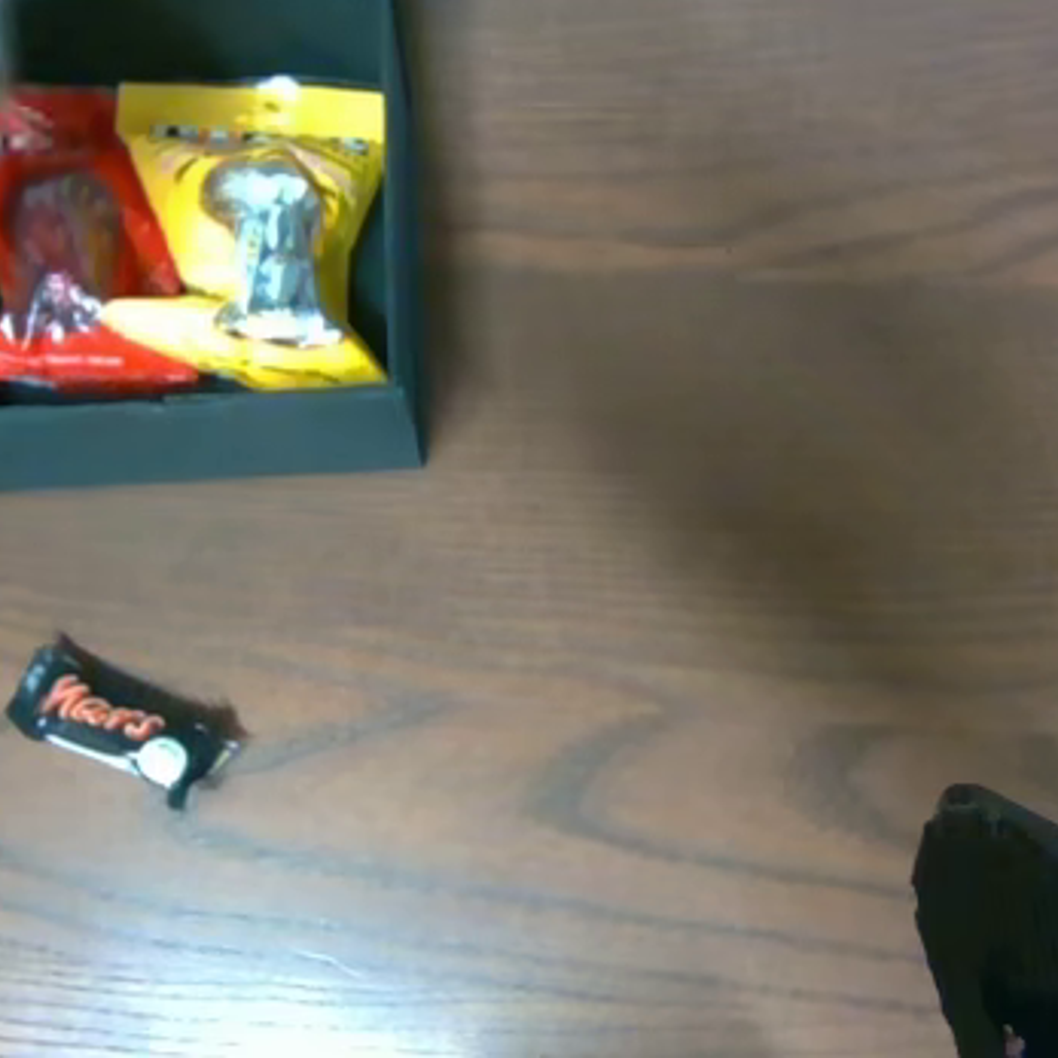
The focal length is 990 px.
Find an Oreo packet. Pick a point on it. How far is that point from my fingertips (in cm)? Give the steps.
Where the fingertips would meet: at (431, 868), depth ≈ 9.5 cm
Oreo packet: at (86, 708), depth ≈ 35.5 cm
Forward = object depth − fingertip depth = 35.5 − 9.5 = 26.0 cm
Right of the fingertips ≈ -12.4 cm
Down from the fingertips ≈ 3.9 cm
Total distance = √(forward² + right² + down²) = √(26.0² + (-12.4)² + 3.9²) = 29.1 cm
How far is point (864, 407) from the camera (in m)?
0.388
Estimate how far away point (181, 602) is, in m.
0.384
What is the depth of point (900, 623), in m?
0.362
